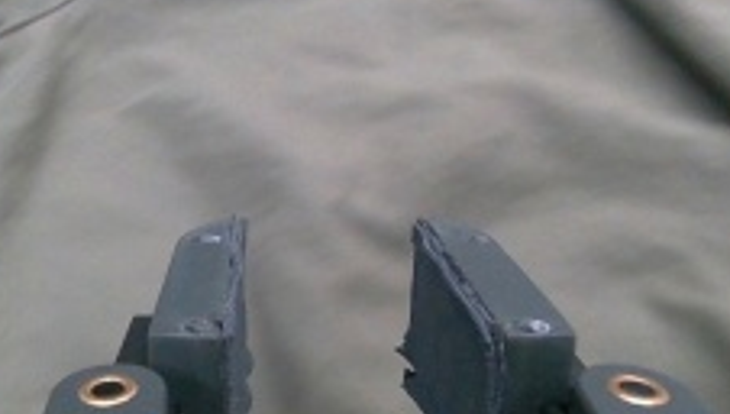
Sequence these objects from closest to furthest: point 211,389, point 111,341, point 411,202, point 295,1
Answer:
point 211,389 → point 111,341 → point 411,202 → point 295,1

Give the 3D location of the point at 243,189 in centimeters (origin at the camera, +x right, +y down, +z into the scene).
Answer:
(-3.2, -0.5, 18.1)

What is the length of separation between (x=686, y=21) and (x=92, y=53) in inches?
7.11

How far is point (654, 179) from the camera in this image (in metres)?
0.189

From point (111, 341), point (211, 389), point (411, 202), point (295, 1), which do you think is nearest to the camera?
point (211, 389)

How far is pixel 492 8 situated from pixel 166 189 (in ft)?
0.388

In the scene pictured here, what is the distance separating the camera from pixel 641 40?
0.221 m

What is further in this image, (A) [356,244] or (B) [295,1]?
(B) [295,1]

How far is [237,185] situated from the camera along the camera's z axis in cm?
18.2

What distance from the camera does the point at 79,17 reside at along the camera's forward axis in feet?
0.721

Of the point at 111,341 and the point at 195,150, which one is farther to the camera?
the point at 195,150

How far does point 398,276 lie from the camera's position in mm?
169

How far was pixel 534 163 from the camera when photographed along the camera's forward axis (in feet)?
0.627

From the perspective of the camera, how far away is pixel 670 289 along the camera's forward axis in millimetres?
170

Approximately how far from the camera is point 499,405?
0.246 ft

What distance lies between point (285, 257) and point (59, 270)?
0.183ft

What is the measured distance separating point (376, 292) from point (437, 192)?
3.4 centimetres

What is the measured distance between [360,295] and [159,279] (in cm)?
4.8

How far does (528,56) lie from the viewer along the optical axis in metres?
0.216

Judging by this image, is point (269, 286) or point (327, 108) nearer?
point (269, 286)

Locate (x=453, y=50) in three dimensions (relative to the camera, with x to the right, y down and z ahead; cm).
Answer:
(2.6, -4.7, 21.7)

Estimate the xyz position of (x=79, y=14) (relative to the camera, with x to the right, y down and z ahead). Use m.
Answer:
(-0.093, -0.063, 0.220)

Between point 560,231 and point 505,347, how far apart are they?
0.110m
